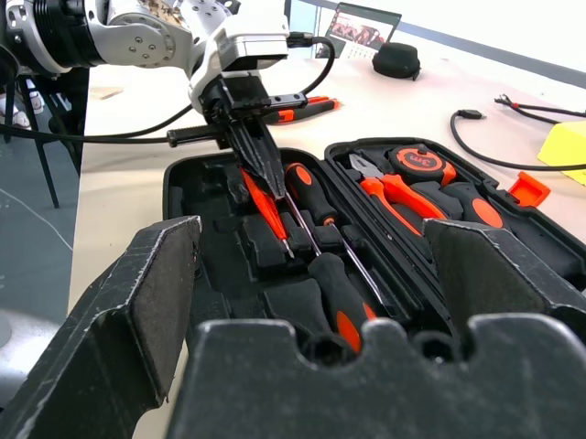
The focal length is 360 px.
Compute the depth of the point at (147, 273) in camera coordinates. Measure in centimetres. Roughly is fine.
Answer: The point at (147, 273) sits about 7 centimetres away.
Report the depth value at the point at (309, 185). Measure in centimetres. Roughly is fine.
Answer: Close to 31 centimetres.
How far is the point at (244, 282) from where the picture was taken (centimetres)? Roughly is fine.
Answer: The depth is 24 centimetres.
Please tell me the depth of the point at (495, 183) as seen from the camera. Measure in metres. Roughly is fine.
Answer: That's 0.34 metres.
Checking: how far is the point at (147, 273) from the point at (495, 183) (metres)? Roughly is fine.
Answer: That's roughly 0.35 metres.
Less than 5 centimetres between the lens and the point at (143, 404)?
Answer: no
